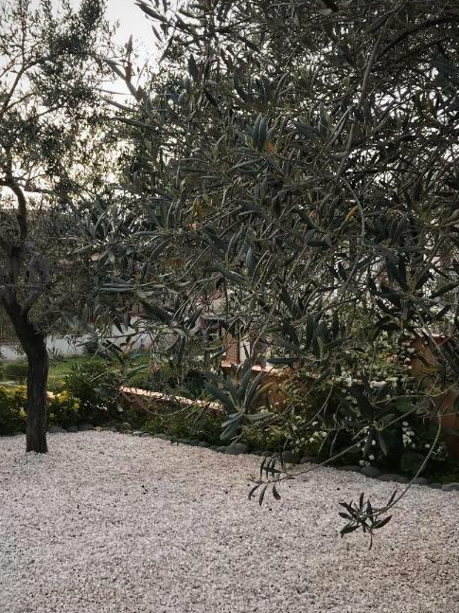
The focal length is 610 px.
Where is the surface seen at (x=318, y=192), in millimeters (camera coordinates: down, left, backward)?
(-334, -261, -1814)

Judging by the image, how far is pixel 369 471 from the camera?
5.18 metres

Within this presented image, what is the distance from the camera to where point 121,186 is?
240cm

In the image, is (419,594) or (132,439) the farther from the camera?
(132,439)

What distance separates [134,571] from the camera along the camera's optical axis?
341 cm

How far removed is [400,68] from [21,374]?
123 inches

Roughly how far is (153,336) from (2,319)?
1.60 m

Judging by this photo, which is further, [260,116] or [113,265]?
[113,265]

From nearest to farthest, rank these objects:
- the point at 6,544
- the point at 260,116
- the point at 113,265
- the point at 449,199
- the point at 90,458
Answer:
the point at 260,116 → the point at 449,199 → the point at 113,265 → the point at 6,544 → the point at 90,458

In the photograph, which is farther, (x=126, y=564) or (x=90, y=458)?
(x=90, y=458)

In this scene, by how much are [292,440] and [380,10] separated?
410cm

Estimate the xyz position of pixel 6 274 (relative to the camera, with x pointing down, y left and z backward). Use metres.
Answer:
(-0.17, 1.15, -3.13)

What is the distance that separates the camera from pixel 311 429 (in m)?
5.52

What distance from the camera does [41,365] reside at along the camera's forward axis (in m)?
3.88

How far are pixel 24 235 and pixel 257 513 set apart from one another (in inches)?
98.0

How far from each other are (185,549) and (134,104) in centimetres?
262

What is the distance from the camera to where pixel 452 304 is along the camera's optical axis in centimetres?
161

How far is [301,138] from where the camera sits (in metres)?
1.86

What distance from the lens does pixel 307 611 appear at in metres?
3.13

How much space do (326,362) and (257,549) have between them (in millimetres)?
2524

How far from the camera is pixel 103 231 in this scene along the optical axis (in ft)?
7.56

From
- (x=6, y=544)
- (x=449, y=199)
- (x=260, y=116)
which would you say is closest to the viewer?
(x=260, y=116)

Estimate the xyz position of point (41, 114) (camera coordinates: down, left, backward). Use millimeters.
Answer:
(-1007, 987, -3203)
